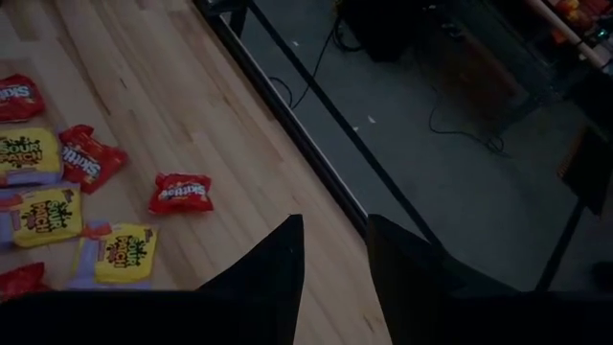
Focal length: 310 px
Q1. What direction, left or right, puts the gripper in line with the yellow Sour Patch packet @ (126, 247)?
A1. Left.

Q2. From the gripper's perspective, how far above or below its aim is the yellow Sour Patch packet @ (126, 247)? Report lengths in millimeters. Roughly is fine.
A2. 155 millimeters down.

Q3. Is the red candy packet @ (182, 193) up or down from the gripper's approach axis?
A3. Down.

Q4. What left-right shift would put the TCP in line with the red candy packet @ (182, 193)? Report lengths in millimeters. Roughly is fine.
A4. 181 millimeters to the left.

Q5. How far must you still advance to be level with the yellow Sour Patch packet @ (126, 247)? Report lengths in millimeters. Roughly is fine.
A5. 217 millimeters.

